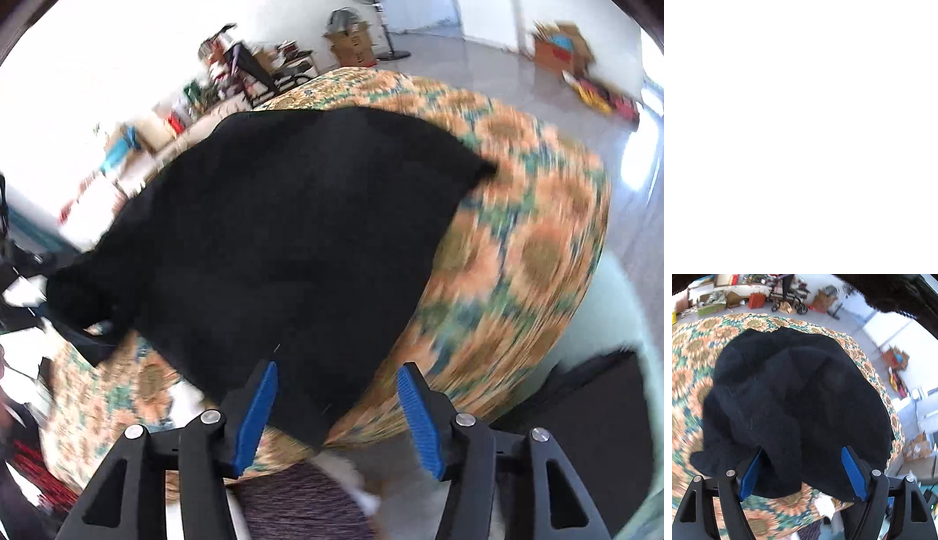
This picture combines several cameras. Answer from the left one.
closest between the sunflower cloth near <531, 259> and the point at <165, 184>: the sunflower cloth near <531, 259>
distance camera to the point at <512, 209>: 0.170 metres
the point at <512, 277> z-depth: 0.156 metres
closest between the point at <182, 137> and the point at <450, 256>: the point at <450, 256>
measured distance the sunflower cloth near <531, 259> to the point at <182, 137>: 2.049 metres
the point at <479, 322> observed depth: 0.154 metres
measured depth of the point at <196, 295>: 0.226 metres
